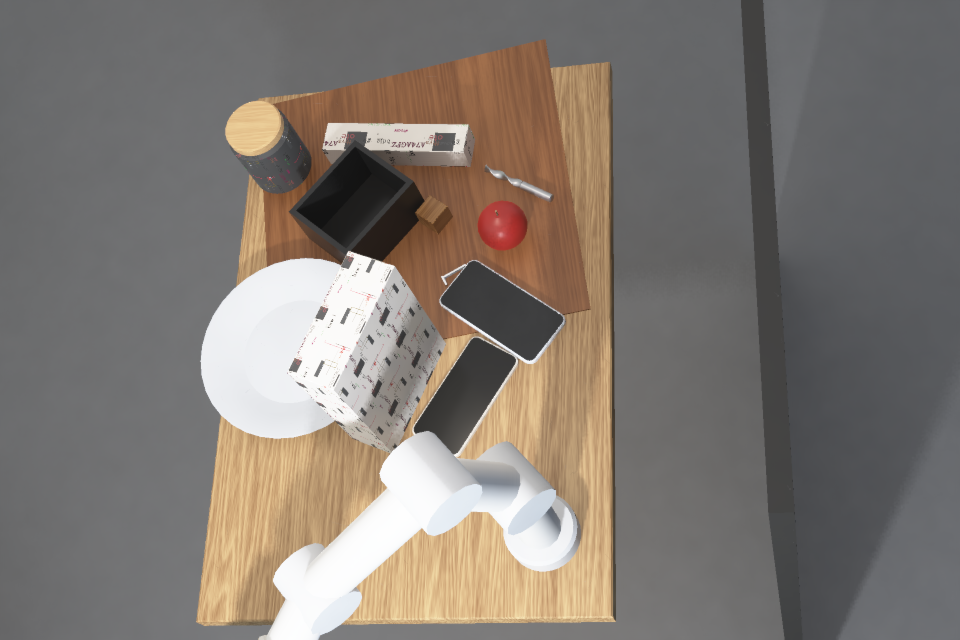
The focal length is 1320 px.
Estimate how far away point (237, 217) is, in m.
2.620
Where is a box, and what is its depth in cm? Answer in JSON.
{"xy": [404, 142], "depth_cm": 175.5}
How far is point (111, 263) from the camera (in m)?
2.646
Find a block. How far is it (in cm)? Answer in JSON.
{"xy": [434, 214], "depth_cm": 171.0}
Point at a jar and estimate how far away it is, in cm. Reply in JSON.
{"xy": [268, 147], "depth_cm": 171.8}
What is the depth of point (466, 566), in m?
1.548
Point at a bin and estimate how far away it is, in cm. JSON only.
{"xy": [357, 204], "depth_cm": 177.7}
